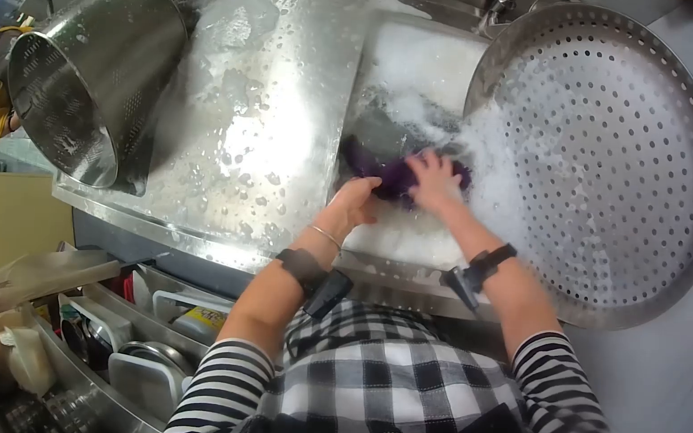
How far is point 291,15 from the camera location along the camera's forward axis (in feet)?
1.557

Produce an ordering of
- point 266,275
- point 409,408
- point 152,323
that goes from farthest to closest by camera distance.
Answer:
1. point 152,323
2. point 266,275
3. point 409,408

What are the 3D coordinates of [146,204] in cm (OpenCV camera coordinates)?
(-46.0, -3.0, 51.4)

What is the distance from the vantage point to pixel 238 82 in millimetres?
485

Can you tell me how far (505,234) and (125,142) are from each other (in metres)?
0.835

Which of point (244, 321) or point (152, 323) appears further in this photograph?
point (152, 323)

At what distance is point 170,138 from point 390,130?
1.556 feet

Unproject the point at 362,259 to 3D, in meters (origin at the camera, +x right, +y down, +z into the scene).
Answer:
(0.028, 0.077, 0.489)

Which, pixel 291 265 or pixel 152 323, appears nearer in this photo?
pixel 291 265

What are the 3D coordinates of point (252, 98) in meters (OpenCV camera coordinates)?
(-0.184, -0.234, 0.486)

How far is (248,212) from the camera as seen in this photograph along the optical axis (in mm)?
496

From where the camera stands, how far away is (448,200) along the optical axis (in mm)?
424

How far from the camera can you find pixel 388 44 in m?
0.496

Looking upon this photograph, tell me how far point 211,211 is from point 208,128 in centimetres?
17.1

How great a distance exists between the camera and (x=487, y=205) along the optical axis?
0.513 meters

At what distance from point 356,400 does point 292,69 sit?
1.786 feet

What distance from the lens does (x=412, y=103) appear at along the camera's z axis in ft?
1.644

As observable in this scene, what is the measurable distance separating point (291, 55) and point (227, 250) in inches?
16.17

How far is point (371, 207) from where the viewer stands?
21.34 inches

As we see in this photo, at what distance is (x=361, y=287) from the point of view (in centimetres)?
55.7

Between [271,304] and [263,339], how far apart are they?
0.045 metres

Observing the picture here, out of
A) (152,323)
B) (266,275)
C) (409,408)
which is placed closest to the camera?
(409,408)
